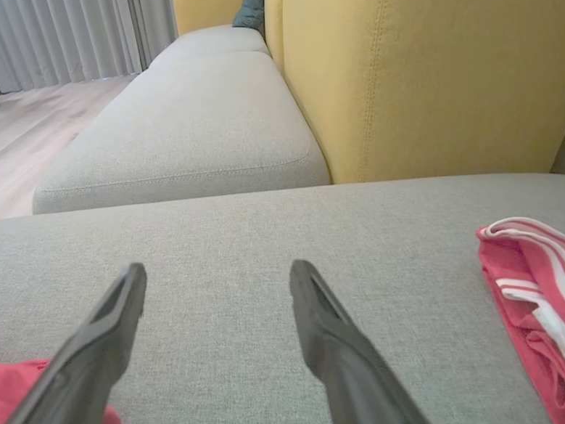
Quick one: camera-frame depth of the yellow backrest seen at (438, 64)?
50.5 cm
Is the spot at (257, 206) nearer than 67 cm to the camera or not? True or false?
true
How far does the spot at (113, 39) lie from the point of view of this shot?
331.1 cm
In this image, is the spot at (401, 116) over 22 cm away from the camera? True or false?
true
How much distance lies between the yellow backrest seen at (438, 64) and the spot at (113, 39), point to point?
364.7 cm
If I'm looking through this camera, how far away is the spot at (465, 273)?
30.8 cm
